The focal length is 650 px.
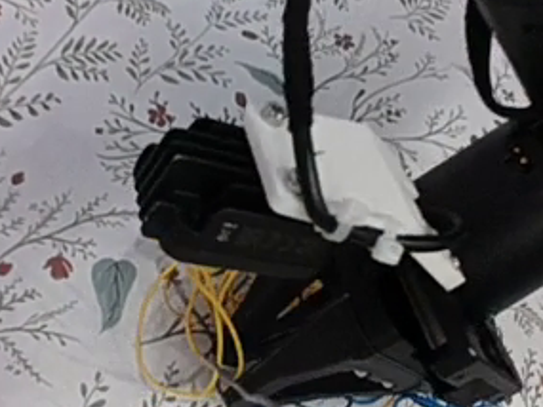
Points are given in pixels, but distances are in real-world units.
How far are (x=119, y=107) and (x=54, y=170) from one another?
0.05 m

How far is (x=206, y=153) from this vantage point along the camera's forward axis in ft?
0.52

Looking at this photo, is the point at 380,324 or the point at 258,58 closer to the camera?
the point at 380,324

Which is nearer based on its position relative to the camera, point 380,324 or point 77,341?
point 380,324

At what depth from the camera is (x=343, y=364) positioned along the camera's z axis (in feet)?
0.66

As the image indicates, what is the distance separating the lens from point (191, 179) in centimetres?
15.5

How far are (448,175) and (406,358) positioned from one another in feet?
0.20

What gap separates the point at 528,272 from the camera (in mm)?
197

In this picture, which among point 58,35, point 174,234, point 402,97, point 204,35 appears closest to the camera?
point 174,234

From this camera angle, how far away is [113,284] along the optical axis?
10.85 inches

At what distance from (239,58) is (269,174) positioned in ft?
0.72

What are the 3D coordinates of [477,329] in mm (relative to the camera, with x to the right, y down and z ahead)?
(67, 42, 203)

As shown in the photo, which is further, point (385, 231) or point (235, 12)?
point (235, 12)

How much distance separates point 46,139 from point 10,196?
0.115 feet

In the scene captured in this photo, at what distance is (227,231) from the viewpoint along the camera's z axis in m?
0.15

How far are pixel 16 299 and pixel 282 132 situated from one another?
0.500 ft

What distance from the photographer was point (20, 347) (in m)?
0.25

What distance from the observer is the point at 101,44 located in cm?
33.6

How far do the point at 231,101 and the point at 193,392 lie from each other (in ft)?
0.51

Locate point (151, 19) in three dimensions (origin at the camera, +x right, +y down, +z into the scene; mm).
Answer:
(-69, -103, 355)

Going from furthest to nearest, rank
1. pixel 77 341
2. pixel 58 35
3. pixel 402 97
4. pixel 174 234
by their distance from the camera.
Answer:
pixel 402 97
pixel 58 35
pixel 77 341
pixel 174 234

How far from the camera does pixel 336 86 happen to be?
1.238ft

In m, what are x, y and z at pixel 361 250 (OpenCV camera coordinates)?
(0.029, 0.015, 0.210)
